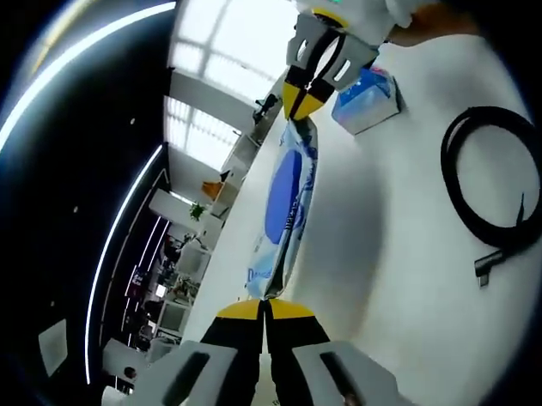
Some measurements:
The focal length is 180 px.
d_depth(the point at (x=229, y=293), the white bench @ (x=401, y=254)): 11.4 inches.
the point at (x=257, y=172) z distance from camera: 31.7 inches.
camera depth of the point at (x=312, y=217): 10.5 inches.
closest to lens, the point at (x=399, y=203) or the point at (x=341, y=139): The point at (x=399, y=203).
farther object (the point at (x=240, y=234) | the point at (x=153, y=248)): The point at (x=153, y=248).
